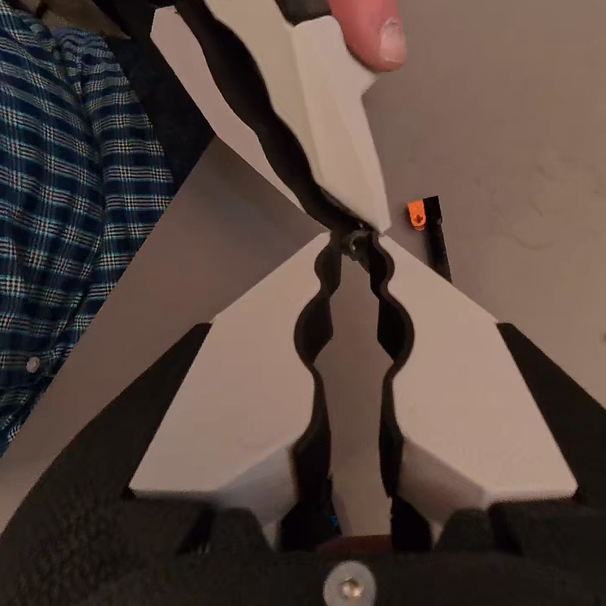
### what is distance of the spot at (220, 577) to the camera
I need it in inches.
2.1 inches

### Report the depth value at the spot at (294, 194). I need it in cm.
14.8 centimeters

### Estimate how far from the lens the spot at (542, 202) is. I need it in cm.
20.8 centimeters

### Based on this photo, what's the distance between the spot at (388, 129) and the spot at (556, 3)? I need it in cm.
11.3 centimeters

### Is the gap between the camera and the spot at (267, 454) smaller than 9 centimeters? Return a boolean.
true

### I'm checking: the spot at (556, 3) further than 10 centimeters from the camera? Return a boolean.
true

